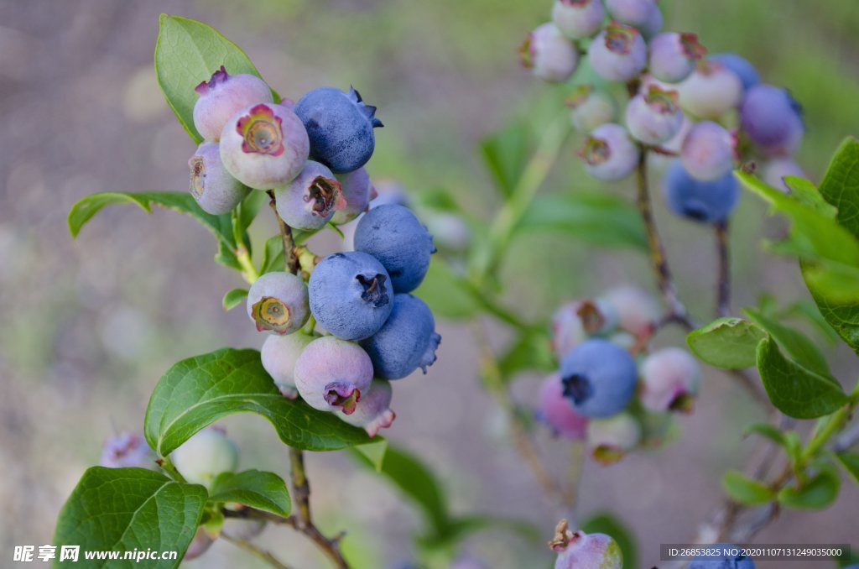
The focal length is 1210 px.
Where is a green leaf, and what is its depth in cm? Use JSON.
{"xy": [231, 396], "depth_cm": 17.6}
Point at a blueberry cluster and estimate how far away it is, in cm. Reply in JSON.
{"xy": [613, 374], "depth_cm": 21.6}
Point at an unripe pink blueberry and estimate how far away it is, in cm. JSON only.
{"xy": [264, 145], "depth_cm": 16.3}
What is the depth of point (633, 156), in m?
0.214
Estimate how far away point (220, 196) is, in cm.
17.1
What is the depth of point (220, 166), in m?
0.169
